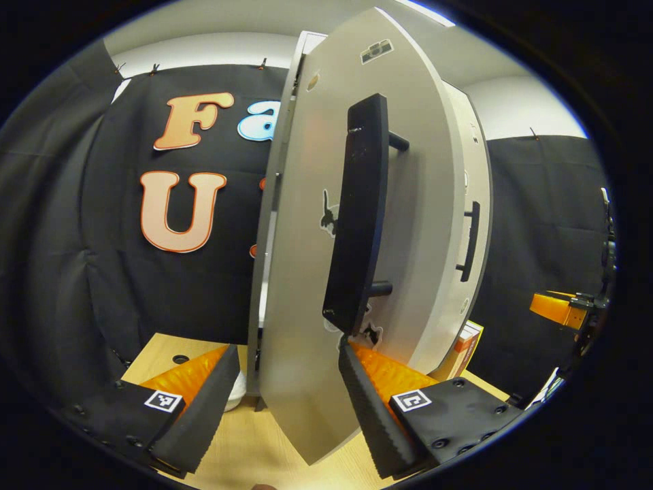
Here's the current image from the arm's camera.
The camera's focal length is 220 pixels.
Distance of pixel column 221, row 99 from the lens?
56.6 cm.
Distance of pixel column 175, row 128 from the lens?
52.6 cm.
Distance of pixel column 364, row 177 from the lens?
11.1 cm.
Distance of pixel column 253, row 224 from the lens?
67.7 cm.
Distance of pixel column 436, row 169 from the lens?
10.8 cm.
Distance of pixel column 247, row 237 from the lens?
67.7 cm.
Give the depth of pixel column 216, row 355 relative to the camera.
10.9 cm.
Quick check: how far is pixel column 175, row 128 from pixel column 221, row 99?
21.2 cm.
